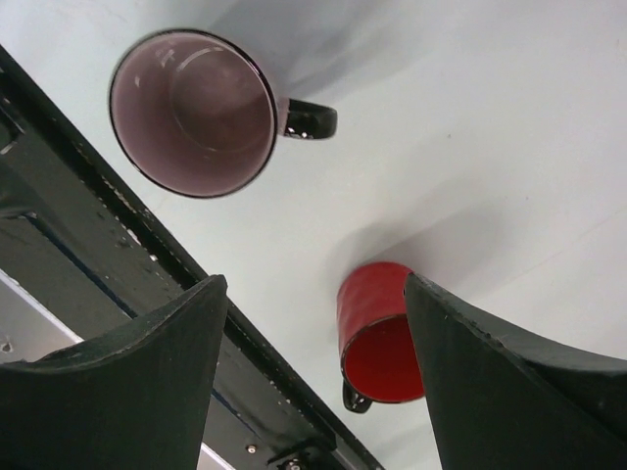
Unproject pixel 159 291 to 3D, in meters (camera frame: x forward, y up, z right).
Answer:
(0.347, -0.049, -0.144)

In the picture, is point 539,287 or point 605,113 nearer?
point 605,113

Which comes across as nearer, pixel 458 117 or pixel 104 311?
pixel 458 117

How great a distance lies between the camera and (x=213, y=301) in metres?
0.129

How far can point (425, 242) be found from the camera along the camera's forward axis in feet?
1.106

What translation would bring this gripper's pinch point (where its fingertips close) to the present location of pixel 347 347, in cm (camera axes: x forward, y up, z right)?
(12.8, -6.3, 2.2)

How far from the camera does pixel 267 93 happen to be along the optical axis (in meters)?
0.198

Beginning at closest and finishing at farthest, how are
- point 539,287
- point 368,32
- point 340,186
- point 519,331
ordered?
point 519,331 < point 368,32 < point 340,186 < point 539,287

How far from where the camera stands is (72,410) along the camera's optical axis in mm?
57

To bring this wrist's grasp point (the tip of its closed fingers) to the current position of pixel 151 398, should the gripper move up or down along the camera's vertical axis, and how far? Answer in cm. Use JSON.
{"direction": "down", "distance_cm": 1.8}

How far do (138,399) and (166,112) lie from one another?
22.5 cm

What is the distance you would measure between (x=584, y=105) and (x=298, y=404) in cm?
38.8

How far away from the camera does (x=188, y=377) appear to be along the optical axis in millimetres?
105

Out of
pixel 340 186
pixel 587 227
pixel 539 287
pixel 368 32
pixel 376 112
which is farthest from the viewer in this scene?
pixel 539 287

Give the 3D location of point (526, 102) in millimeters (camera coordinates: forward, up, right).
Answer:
(288, 103, 158)

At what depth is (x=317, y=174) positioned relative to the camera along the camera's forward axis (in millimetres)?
307

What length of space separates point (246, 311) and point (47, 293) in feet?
0.582

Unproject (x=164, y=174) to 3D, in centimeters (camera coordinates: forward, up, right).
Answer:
(22.1, 3.6, -8.9)

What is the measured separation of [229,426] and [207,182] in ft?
1.027

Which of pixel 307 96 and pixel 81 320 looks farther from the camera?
pixel 81 320

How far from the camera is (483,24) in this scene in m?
0.264

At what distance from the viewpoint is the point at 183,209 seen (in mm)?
315

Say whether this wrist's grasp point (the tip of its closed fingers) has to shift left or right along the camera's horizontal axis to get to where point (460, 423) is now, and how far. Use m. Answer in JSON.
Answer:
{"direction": "right", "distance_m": 0.036}

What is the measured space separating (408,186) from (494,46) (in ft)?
0.381

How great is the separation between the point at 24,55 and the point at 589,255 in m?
0.483

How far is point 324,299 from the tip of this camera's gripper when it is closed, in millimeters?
214

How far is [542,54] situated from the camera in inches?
10.76
